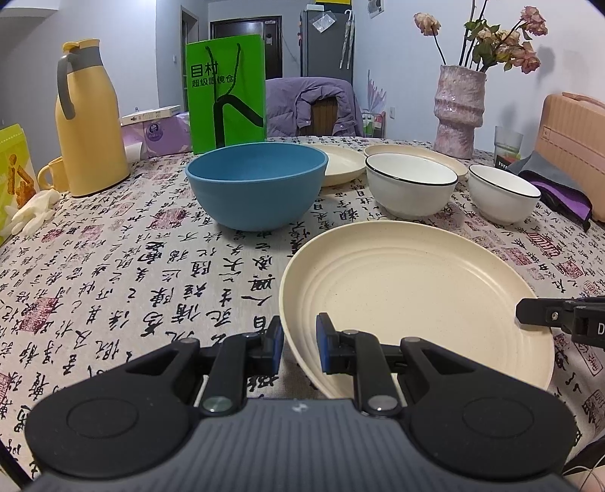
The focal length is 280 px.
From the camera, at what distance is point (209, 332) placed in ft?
0.613

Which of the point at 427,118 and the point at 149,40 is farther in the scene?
the point at 149,40

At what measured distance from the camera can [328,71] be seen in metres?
2.688

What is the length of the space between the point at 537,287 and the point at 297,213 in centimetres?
26.7

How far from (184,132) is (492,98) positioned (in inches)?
43.12

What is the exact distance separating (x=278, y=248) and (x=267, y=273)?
0.126 feet

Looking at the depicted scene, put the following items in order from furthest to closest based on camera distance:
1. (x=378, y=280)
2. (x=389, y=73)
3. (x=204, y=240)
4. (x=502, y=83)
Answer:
(x=389, y=73)
(x=502, y=83)
(x=204, y=240)
(x=378, y=280)

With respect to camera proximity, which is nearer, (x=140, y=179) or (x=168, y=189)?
(x=168, y=189)

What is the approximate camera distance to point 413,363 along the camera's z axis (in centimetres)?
7.9

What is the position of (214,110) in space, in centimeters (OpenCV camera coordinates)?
(-19.8, -32.1, 56.4)

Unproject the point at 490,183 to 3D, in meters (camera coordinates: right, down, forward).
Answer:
(0.238, -0.086, 0.290)

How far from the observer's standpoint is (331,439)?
0.157 ft

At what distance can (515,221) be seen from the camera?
301mm

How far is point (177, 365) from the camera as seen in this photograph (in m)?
0.073

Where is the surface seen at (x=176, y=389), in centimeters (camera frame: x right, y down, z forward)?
(-3.4, 3.7, 6.5)

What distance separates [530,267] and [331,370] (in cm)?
29.0

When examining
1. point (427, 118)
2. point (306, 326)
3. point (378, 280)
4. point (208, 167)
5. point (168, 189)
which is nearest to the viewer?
point (306, 326)

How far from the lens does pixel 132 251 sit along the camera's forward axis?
0.272 metres

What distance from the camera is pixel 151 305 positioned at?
20.6cm

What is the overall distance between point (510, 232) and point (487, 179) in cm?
9.9

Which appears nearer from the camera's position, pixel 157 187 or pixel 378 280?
pixel 378 280

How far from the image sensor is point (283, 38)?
3.785m

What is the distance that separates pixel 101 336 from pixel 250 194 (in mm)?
172
